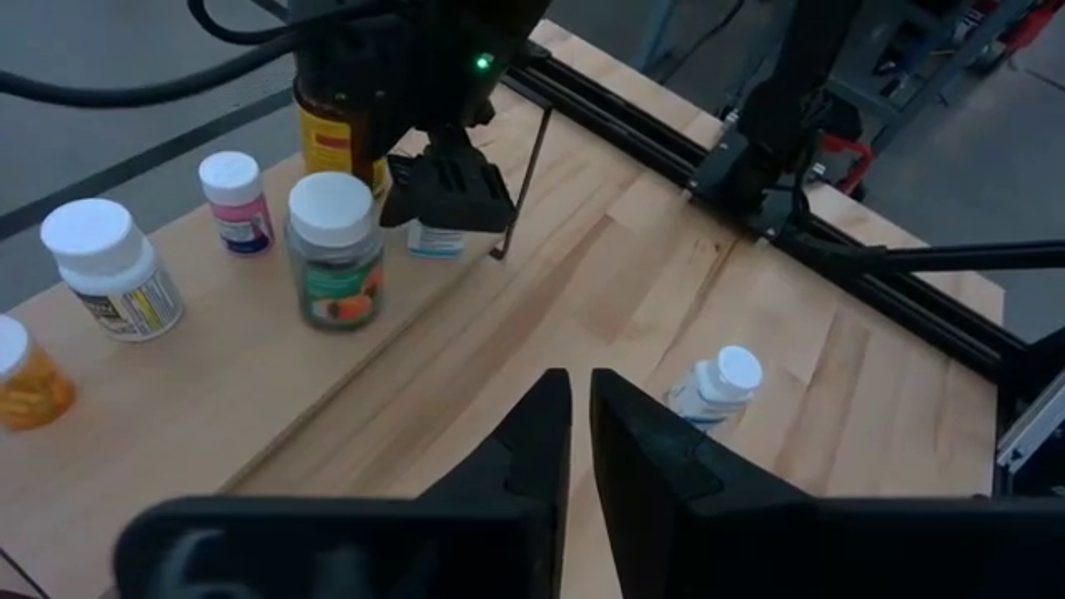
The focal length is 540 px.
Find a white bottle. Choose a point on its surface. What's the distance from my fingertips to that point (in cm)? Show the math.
Where the fingertips would meet: pixel (586, 398), depth: about 11.0 cm
White bottle: pixel (112, 272), depth: about 32.0 cm
Forward = object depth - fingertip depth = 32.0 - 11.0 = 21.0 cm
Right of the fingertips: about -26.5 cm
Down from the fingertips: about -3.9 cm
Distance = sqrt(forward^2 + right^2 + down^2) = sqrt(21.0^2 + (-26.5)^2 + (-3.9)^2) = 34.0 cm
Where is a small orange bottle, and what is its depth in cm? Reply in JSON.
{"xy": [35, 385], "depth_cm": 30.8}
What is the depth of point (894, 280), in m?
0.667
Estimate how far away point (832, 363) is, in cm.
58.2
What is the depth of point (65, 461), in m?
0.322
